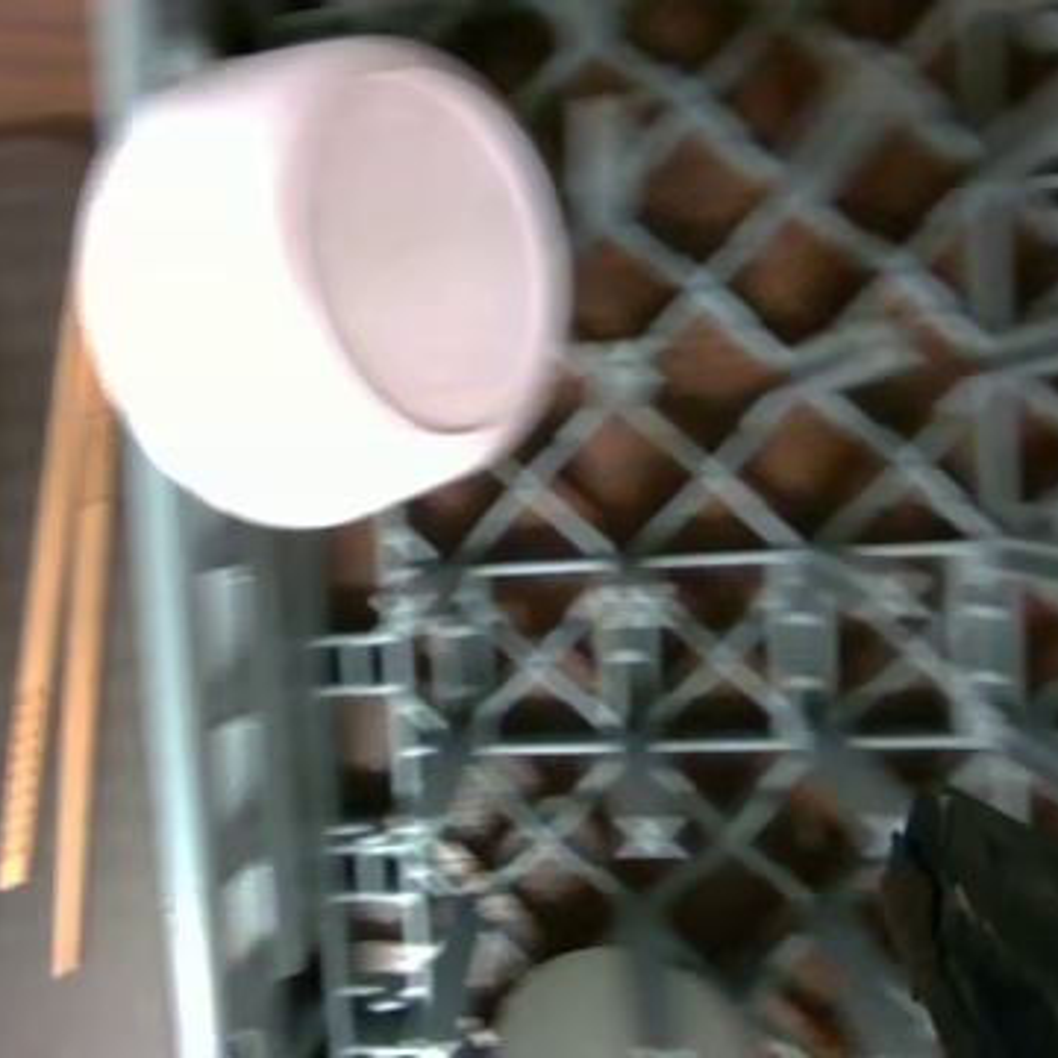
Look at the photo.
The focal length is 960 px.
### Does the small white cup at (327, 274) fit in 0.25m of space side to side? Answer yes or no.
Yes.

